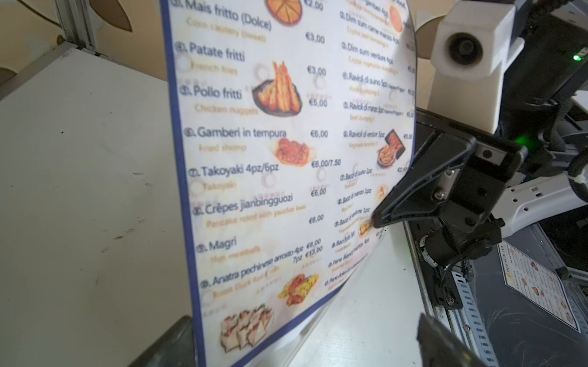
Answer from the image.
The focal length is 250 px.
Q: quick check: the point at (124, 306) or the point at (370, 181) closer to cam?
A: the point at (370, 181)
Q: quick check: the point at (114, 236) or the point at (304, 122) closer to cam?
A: the point at (304, 122)
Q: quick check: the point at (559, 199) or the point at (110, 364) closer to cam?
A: the point at (110, 364)
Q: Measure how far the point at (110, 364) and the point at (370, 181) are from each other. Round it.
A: 31 centimetres
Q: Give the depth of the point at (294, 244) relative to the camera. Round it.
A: 13 centimetres
